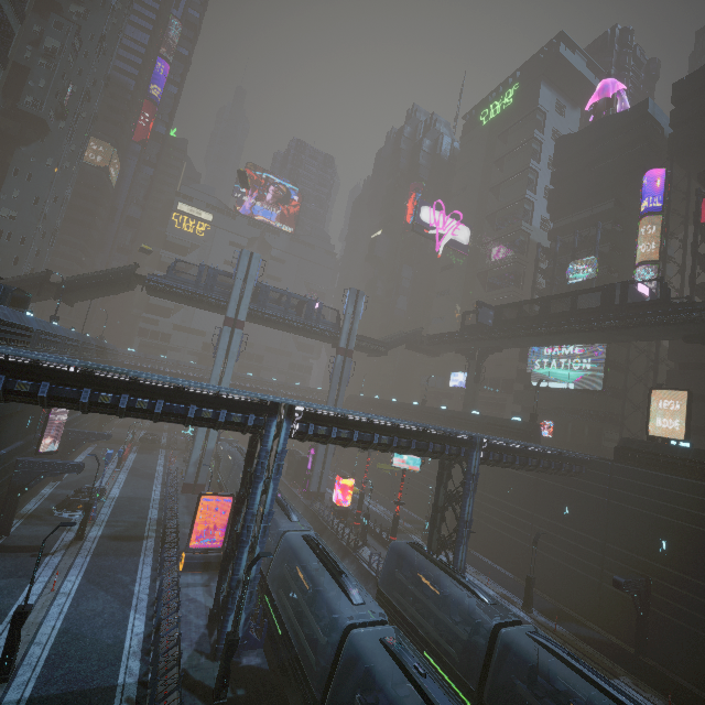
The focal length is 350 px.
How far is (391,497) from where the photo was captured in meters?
50.2

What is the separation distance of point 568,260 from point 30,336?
57.3m

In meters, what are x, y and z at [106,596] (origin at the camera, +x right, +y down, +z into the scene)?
(-13.24, 13.12, 18.95)

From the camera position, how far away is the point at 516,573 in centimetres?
3247

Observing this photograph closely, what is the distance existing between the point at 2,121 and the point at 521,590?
272 ft

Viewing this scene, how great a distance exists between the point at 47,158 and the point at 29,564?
2201 inches

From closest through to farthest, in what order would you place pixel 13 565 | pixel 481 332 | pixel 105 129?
pixel 13 565, pixel 481 332, pixel 105 129

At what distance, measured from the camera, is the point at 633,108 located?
144 feet

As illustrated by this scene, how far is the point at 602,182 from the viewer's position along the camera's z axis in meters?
45.2

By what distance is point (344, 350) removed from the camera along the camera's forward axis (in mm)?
45250

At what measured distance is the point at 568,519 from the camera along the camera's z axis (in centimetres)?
2959

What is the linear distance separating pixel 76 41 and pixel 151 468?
61881 millimetres

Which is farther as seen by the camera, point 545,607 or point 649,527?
point 545,607

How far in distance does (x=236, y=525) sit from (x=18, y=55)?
6826cm

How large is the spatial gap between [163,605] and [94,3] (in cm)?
8044

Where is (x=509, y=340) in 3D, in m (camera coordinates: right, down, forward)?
(18.51, -1.36, 41.56)

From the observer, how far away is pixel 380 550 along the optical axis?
106 ft

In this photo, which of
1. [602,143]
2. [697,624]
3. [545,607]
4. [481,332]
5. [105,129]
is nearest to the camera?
[697,624]

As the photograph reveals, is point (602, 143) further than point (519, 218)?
No

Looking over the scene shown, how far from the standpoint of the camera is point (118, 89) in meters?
78.0

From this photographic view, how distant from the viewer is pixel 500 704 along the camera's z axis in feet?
47.7

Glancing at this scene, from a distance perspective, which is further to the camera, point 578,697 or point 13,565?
point 13,565

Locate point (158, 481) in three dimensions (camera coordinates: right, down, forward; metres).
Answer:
(-21.42, 14.26, 38.84)
